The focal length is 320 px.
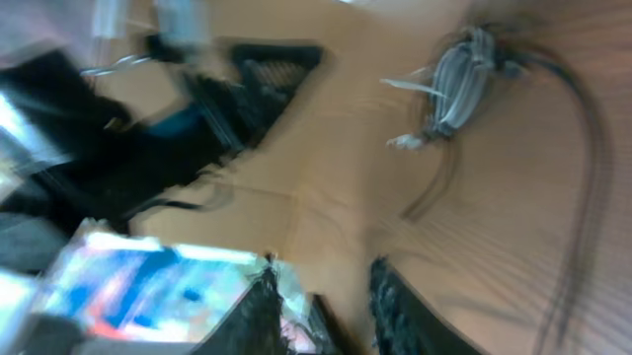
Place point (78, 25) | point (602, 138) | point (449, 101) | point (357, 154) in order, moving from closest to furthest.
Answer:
point (602, 138), point (449, 101), point (357, 154), point (78, 25)

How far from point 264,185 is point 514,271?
2.583 feet

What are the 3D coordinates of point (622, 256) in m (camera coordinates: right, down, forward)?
(0.180, 0.047, 0.185)

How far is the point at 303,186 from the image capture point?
3.159 ft

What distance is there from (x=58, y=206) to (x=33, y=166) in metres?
0.030

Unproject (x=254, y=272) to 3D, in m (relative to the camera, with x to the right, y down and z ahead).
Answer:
(-0.186, 0.307, 1.014)

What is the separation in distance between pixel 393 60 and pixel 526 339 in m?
0.425

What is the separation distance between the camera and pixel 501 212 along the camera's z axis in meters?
0.271

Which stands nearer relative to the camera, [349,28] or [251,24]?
[349,28]

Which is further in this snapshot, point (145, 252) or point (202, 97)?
point (145, 252)

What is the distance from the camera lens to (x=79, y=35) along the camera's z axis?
0.796 meters

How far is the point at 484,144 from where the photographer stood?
0.302 m

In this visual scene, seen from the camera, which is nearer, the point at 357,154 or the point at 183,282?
the point at 357,154

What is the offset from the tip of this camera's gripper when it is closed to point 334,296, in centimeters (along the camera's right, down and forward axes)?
(3.9, 18.8, 49.7)

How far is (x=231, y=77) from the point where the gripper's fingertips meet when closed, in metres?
0.159

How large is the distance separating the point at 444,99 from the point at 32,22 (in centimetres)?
97.1

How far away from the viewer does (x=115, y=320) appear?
93.9 cm

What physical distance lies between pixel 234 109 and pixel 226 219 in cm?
79.9

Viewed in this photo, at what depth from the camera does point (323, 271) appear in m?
0.667

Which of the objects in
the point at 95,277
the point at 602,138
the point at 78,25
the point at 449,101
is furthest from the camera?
the point at 95,277

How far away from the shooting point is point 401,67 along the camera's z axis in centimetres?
49.1

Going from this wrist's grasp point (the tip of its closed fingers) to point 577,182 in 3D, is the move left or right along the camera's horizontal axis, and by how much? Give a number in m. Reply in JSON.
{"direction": "right", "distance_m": 0.180}

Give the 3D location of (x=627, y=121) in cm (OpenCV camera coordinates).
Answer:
(19.3, -3.3, 19.5)

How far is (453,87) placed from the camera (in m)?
0.338

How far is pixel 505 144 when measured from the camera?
28.0 cm

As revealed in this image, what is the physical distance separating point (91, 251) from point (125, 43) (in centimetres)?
57.8

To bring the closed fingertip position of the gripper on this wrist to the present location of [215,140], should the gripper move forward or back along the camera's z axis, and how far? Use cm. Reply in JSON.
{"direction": "forward", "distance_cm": 13.4}
